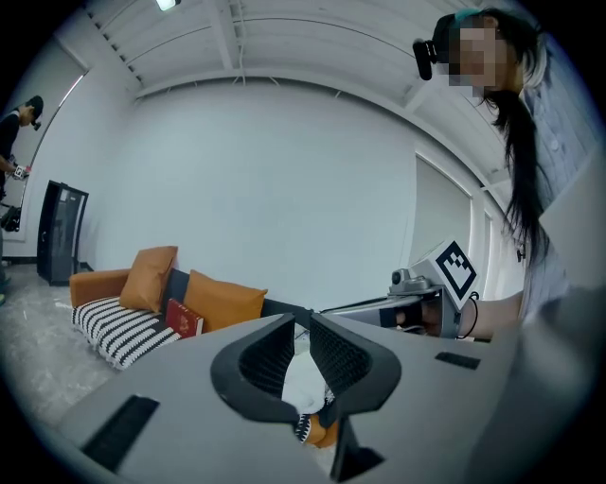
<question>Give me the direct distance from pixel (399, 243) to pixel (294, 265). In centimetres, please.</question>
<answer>roughly 89.9 centimetres</answer>
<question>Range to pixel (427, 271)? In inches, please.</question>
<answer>roughly 4.8 inches</answer>
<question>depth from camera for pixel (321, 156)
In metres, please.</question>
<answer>roughly 1.064 metres</answer>
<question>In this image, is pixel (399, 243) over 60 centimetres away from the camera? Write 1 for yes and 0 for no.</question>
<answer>1</answer>
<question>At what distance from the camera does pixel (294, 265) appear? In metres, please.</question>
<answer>roughly 1.000 metres</answer>
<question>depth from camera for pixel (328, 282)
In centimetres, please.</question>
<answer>roughly 101.3 centimetres</answer>
